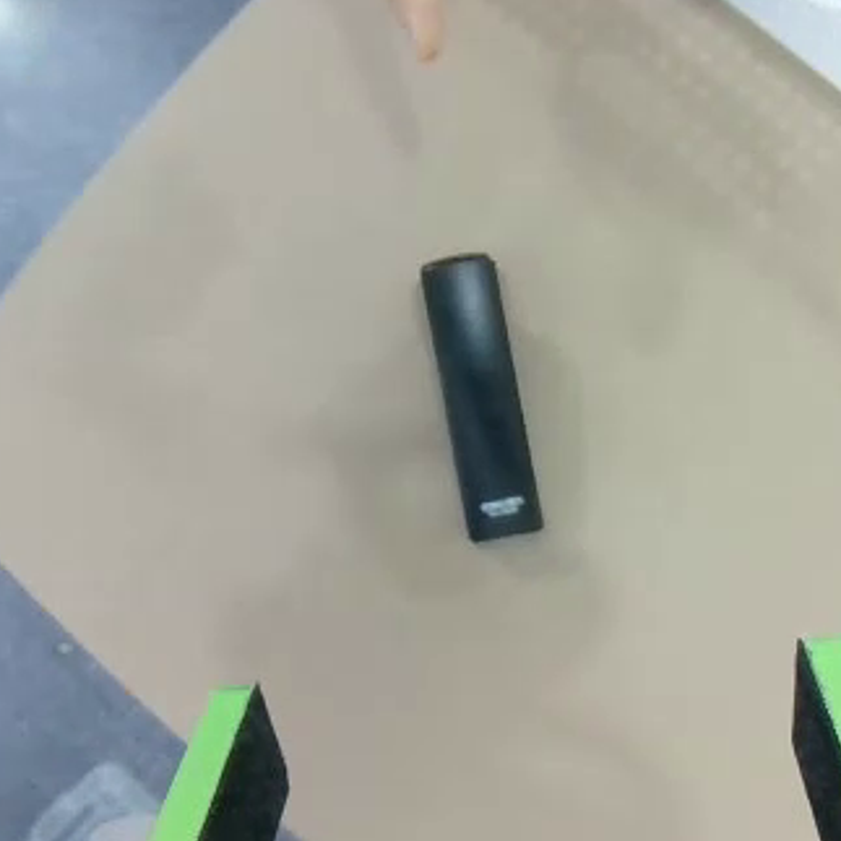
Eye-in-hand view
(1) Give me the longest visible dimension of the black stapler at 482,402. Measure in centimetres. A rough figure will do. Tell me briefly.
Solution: Maybe 11cm.
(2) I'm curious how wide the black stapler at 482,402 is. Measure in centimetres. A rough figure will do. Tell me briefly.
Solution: Close to 3cm.
